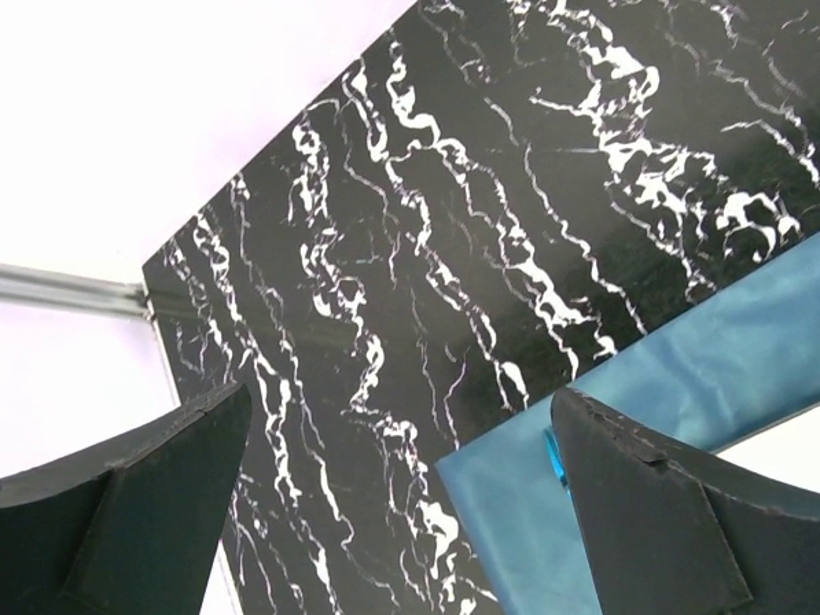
How far forward, along the gripper's axis, is the placemat at (708, 356) from the tips of the jaws, in centimeters? 12.5 cm
How far apart sideways are the gripper tips and the placemat at (708, 356), and in what direction, in centimeters? Right 18.9 cm
